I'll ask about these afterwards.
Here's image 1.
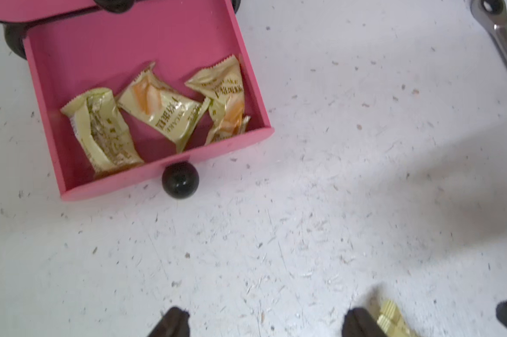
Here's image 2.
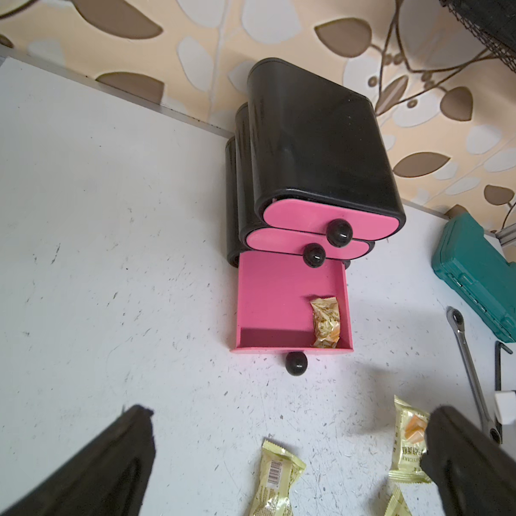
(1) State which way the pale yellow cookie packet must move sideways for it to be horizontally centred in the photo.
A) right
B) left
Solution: B)
